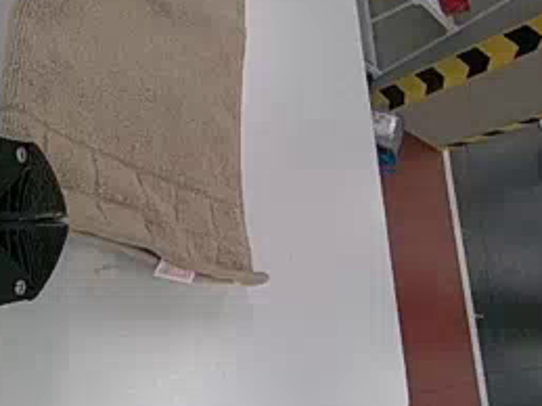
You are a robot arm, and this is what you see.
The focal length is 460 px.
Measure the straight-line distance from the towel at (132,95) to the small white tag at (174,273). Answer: 11 cm
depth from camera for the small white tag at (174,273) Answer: 25 cm
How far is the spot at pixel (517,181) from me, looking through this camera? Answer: 422 cm
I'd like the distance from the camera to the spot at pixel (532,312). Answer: 362 cm
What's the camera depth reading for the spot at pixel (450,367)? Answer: 244 cm
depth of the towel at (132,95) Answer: 27 cm
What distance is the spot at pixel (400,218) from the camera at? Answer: 240 cm
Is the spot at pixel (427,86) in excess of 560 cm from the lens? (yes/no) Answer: no
